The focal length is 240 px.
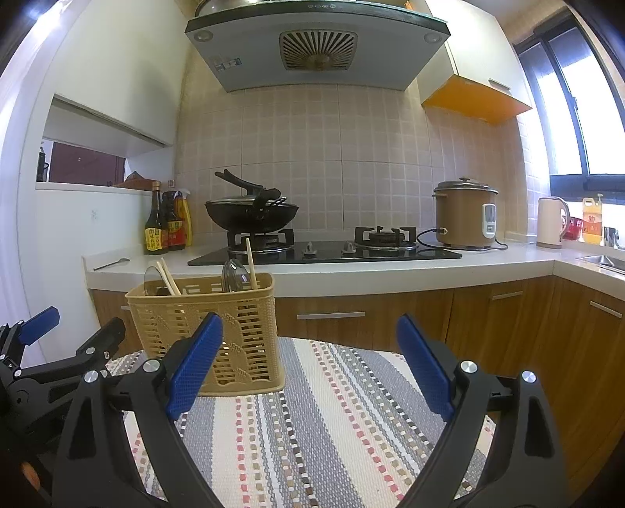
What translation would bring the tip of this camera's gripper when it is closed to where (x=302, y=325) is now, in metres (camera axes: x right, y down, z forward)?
(-0.020, 0.114, 0.363)

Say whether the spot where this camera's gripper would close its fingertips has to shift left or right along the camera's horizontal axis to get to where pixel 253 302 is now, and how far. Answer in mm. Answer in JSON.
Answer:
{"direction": "left", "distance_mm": 63}

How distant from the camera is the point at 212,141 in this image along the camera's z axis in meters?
0.978

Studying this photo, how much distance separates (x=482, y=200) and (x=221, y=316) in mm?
856

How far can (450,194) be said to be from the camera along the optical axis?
2.460 feet

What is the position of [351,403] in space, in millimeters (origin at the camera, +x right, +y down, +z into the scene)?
(47, 177, 245)

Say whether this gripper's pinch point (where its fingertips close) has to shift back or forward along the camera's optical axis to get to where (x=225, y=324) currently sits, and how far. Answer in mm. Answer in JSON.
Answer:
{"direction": "forward", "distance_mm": 114}

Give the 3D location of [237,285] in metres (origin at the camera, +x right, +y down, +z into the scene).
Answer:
(-0.084, 0.036, 0.262)

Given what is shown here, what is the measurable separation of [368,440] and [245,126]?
1.164m

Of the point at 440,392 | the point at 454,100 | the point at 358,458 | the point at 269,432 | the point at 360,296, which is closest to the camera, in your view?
the point at 440,392

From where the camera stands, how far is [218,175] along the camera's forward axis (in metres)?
0.664

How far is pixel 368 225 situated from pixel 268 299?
869 millimetres

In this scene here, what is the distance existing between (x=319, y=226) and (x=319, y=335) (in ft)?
2.045

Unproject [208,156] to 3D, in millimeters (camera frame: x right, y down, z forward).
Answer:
(-485, -459, 989)

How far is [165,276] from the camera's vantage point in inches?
10.84

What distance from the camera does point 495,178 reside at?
1011 millimetres

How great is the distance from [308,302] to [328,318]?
0.187 feet

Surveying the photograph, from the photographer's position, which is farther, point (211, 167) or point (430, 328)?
point (211, 167)

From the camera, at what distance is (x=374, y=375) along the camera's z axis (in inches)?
11.53

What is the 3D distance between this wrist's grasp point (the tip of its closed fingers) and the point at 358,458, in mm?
167

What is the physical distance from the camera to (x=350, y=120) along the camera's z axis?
97.4 centimetres

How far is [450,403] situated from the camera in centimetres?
5.7

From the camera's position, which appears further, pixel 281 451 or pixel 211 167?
pixel 211 167

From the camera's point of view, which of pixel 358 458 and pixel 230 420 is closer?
pixel 358 458

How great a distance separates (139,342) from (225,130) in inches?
37.39

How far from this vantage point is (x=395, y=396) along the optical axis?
0.245 metres

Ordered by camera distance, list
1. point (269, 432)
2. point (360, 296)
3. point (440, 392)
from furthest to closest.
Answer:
1. point (360, 296)
2. point (269, 432)
3. point (440, 392)
